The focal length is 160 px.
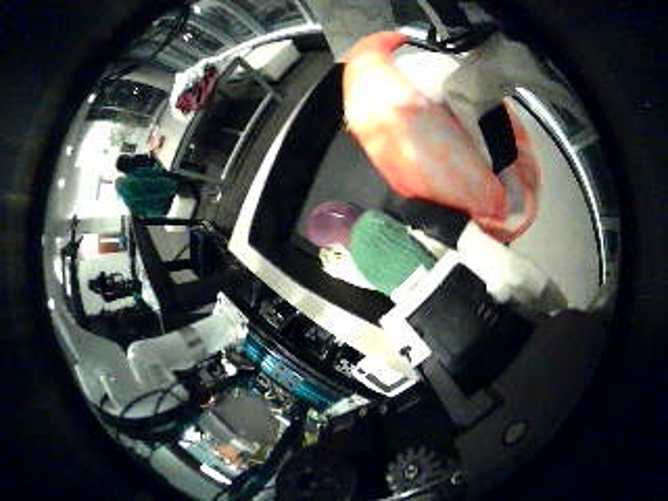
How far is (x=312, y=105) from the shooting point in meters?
0.228

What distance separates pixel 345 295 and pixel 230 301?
1.179 feet

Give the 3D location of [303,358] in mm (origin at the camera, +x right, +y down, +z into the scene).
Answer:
(-73, 298, 366)

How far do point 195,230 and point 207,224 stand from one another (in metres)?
0.126

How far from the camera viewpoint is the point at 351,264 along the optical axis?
279 millimetres

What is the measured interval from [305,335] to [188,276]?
2016mm

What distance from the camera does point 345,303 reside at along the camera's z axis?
0.226 meters

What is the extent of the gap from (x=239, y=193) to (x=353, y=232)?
4.589ft

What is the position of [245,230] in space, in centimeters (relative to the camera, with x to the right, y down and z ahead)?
(-25.9, -5.0, 44.2)

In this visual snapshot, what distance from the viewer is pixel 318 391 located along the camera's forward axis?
1.133 ft

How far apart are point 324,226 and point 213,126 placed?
2287 millimetres

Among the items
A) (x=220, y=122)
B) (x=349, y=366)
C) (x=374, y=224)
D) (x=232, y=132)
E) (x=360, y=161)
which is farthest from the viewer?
(x=220, y=122)

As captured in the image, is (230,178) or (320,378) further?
(230,178)

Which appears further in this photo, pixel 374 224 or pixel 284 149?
pixel 284 149

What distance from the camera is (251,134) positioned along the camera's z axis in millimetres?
1172

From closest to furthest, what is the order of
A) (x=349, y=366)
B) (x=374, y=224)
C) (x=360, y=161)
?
(x=374, y=224)
(x=360, y=161)
(x=349, y=366)

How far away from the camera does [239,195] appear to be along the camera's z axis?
122.6cm

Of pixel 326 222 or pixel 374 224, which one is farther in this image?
pixel 326 222

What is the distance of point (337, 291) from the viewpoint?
0.830ft

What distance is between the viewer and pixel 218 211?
1321 millimetres

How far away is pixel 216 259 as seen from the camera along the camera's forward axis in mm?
1164

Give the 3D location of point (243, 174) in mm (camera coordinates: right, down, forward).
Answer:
(-773, -643, 1206)

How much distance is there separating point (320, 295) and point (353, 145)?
1.068 feet
